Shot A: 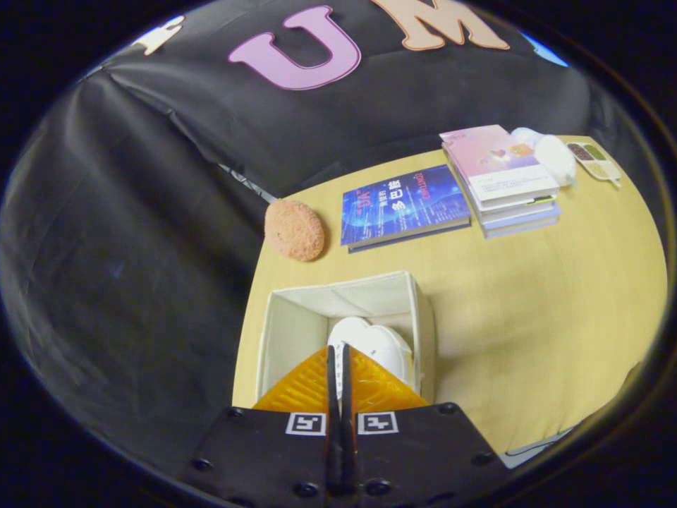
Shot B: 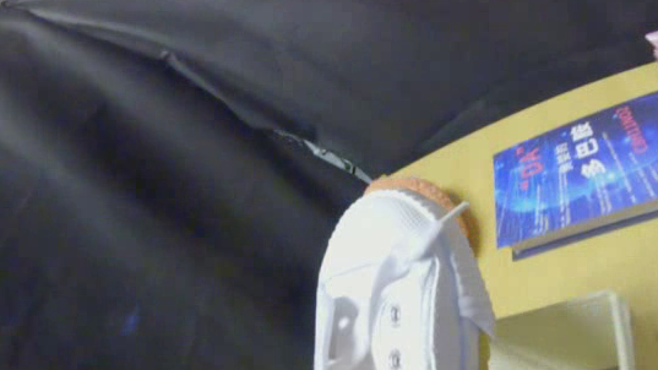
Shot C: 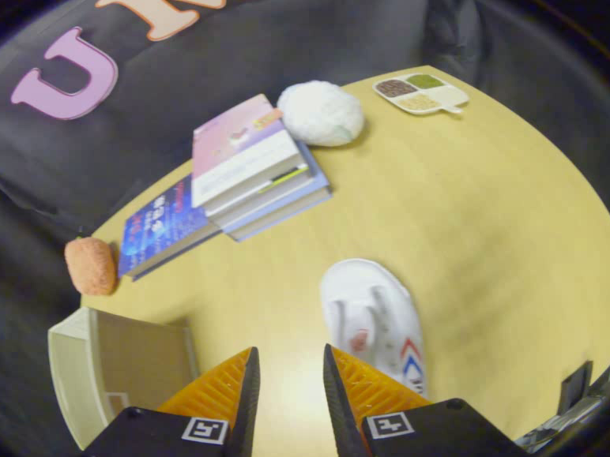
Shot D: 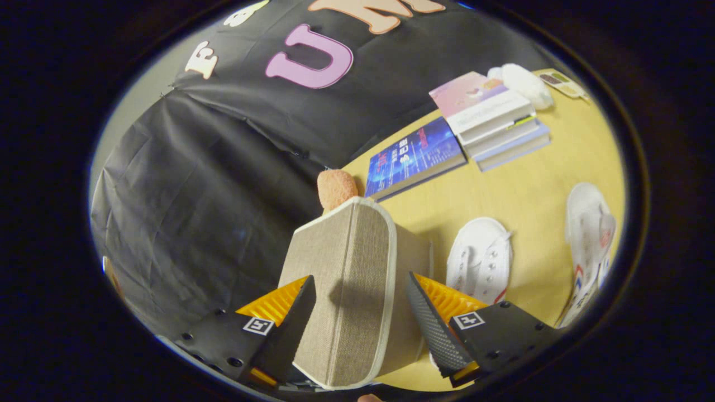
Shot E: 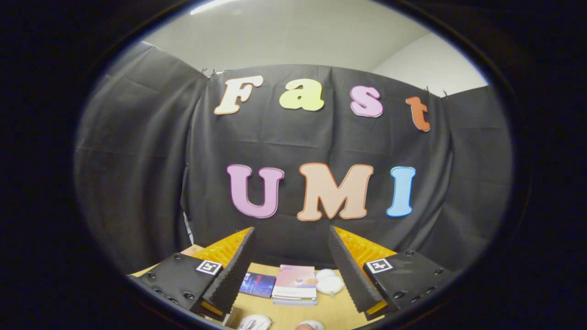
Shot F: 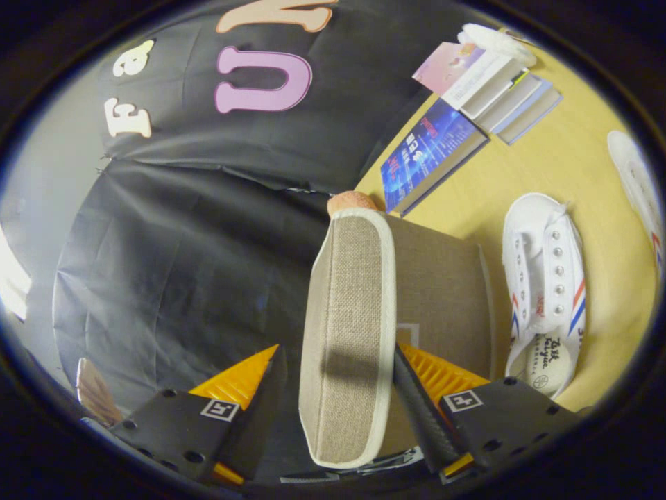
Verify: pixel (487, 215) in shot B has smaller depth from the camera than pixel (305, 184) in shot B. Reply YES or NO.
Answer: YES
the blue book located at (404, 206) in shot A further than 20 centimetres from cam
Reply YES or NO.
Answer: YES
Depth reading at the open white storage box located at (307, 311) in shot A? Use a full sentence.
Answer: The distance from the camera to the open white storage box located at (307, 311) in shot A is 35.1 centimetres.
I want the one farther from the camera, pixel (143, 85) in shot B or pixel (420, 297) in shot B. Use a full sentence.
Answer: Of pixel (143, 85) in shot B and pixel (420, 297) in shot B, the more remote from the camera is pixel (143, 85) in shot B.
